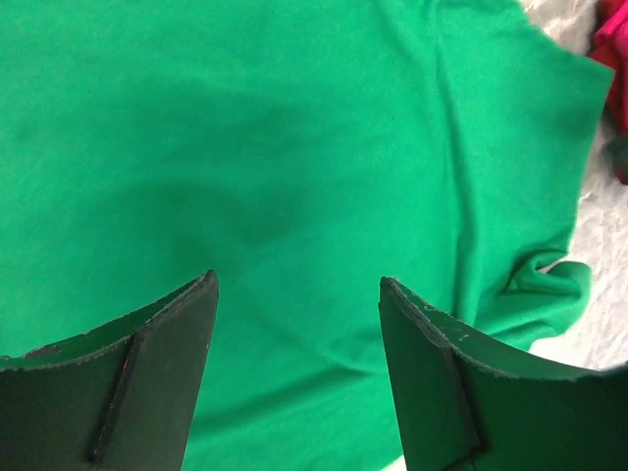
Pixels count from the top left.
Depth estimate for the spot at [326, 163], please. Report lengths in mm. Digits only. 221
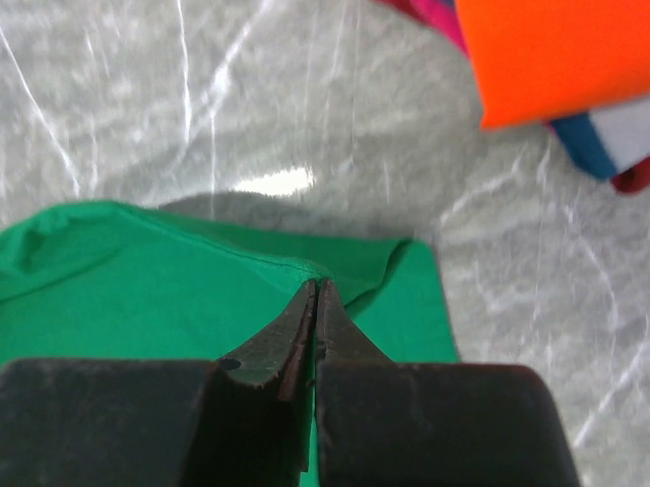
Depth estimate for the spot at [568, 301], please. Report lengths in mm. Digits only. 251
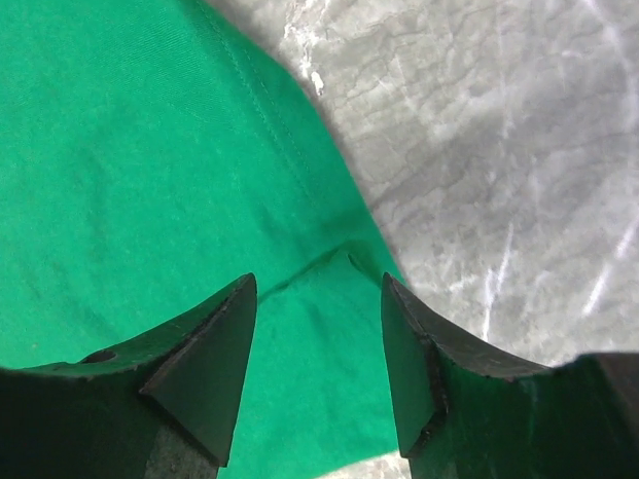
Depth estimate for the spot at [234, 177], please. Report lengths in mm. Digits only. 173
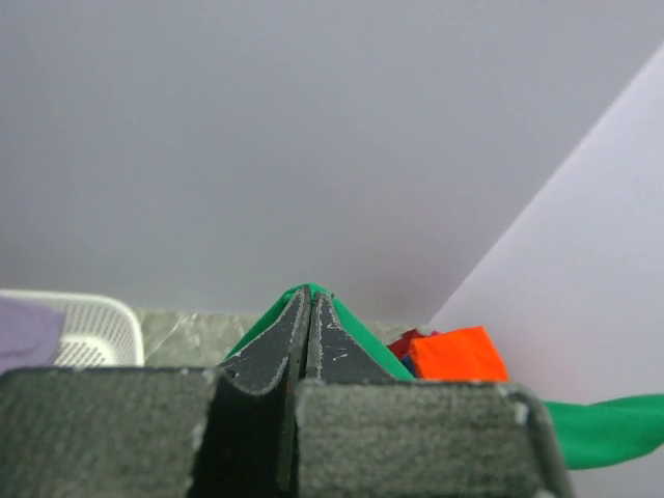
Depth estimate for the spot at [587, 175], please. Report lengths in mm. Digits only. 880
